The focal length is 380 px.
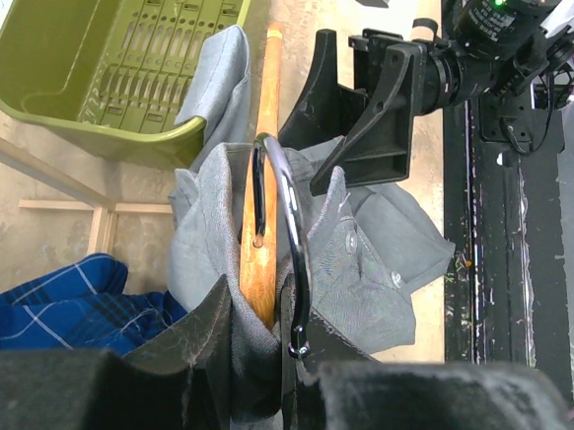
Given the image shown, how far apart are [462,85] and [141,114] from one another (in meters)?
0.438

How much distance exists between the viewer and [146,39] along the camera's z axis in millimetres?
596

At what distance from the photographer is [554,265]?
49.2 cm

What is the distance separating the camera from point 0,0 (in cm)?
51.9

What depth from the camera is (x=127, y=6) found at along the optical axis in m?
0.609

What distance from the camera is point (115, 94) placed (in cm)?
57.4

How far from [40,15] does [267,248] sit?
53.4 cm

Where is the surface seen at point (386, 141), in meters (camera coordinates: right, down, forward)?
(0.076, -0.056, 0.294)

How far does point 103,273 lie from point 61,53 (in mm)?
310

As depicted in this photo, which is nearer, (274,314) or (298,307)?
(298,307)

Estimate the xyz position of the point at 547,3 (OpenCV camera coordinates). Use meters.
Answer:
(0.179, -0.145, 0.263)

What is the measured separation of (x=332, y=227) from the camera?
17.1 cm

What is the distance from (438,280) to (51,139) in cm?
60.7

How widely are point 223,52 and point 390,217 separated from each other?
0.892ft

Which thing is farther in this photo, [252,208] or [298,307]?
[252,208]

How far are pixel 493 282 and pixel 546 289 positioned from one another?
2.51 inches

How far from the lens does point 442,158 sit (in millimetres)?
546

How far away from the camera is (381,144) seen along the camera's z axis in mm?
294

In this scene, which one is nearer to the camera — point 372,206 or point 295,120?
point 295,120

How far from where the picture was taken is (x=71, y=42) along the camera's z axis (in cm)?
53.7

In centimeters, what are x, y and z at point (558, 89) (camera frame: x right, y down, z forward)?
(38.7, -17.9, 54.5)

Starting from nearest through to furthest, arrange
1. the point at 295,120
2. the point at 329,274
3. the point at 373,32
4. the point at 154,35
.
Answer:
1. the point at 329,274
2. the point at 373,32
3. the point at 295,120
4. the point at 154,35

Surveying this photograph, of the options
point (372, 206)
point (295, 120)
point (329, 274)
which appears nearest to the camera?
point (329, 274)
